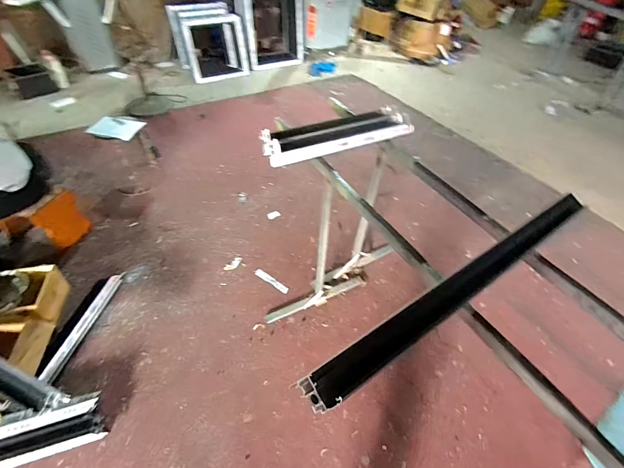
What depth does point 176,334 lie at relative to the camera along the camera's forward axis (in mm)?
1755

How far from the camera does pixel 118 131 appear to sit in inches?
96.73

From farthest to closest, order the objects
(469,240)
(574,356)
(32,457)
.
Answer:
(469,240)
(574,356)
(32,457)

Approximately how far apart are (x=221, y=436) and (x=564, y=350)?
6.395 feet

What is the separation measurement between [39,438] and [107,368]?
334mm

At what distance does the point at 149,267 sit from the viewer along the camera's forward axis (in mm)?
2098

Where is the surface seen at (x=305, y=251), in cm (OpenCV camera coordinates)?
(-4.0, 11.4, 215.8)

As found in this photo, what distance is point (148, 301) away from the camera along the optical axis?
1.95 meters

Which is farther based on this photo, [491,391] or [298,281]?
[298,281]

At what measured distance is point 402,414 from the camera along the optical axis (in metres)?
1.54

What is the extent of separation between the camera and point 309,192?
2610mm

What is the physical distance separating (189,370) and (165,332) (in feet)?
0.90

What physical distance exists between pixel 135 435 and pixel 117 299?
2.669 feet

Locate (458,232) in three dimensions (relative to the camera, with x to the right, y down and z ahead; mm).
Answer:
(1094, -10, 2503)

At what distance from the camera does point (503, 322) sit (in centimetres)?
193.7

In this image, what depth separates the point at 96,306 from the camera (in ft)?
5.95

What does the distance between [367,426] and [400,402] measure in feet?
0.67

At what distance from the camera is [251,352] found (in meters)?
1.71

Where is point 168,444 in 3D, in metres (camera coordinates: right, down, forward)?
(-0.606, 0.888, 1.420)

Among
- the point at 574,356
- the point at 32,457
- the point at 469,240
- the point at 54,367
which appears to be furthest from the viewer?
the point at 469,240

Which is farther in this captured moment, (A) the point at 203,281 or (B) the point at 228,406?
(A) the point at 203,281

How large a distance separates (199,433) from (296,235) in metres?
1.26

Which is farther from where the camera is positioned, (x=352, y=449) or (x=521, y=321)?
(x=521, y=321)
